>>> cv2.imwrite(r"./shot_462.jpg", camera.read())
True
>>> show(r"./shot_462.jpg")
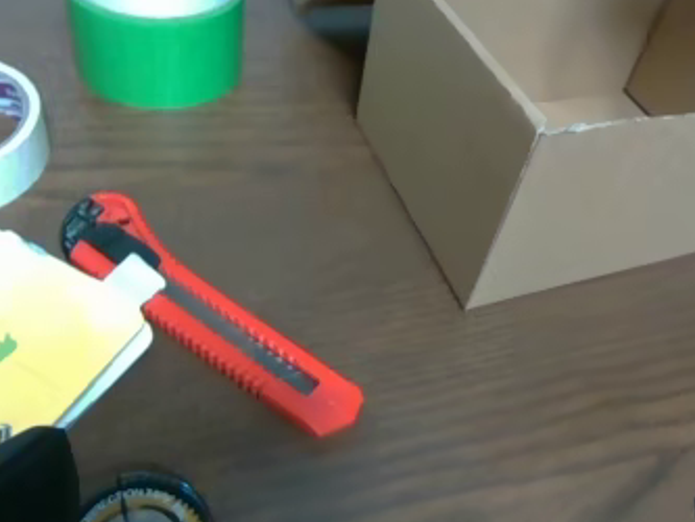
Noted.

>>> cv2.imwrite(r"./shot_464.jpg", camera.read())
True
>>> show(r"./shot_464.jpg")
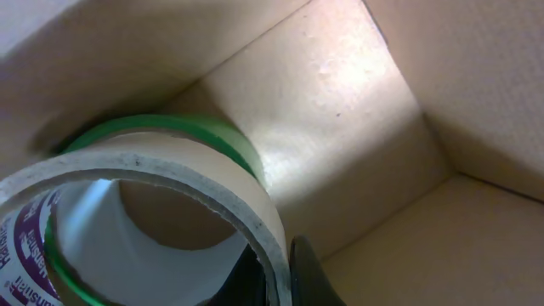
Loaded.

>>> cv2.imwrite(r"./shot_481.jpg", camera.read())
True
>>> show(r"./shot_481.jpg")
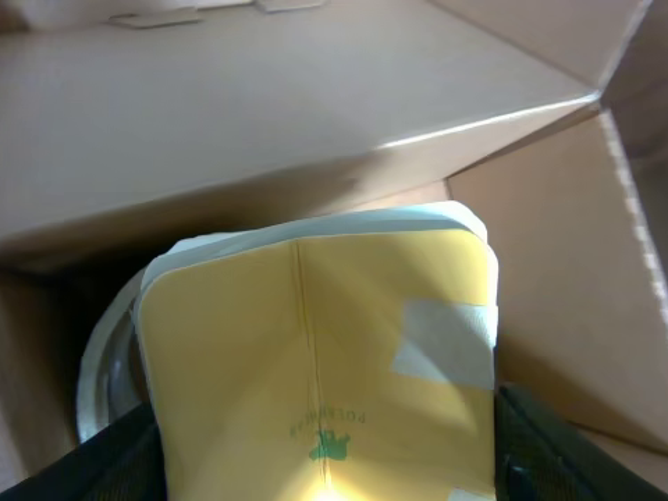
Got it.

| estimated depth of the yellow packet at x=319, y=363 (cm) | 8.3 |
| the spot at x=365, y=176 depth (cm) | 16.3 |
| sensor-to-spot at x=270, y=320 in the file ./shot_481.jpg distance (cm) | 7.9 |
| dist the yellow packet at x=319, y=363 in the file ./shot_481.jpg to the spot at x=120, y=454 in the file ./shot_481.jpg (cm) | 3.5 |
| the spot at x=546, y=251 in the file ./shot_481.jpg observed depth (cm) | 19.9 |
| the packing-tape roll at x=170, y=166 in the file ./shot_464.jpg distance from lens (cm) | 6.5 |
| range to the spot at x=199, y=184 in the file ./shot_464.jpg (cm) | 6.7 |
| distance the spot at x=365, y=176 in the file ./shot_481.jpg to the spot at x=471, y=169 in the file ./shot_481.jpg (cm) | 8.4 |
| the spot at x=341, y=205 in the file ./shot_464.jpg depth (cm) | 16.9 |
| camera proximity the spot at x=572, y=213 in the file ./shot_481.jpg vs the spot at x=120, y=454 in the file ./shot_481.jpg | spot at x=120, y=454 in the file ./shot_481.jpg |
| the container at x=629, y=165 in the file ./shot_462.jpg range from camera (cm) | 26.5 |
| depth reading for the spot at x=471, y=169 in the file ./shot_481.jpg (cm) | 22.3 |
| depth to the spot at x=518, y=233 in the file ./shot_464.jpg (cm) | 11.3 |
